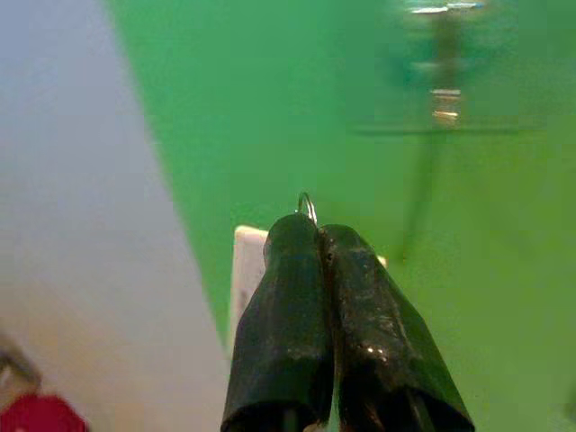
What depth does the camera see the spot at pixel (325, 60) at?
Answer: 10.5 cm
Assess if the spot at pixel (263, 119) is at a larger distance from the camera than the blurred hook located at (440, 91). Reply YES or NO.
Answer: YES
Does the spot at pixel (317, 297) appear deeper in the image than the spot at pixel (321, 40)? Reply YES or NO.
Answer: NO
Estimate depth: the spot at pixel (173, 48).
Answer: 12.5 cm
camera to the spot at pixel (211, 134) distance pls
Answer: 13.7 cm
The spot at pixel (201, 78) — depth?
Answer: 12.6 cm
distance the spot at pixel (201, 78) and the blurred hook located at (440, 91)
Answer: 7.8 cm
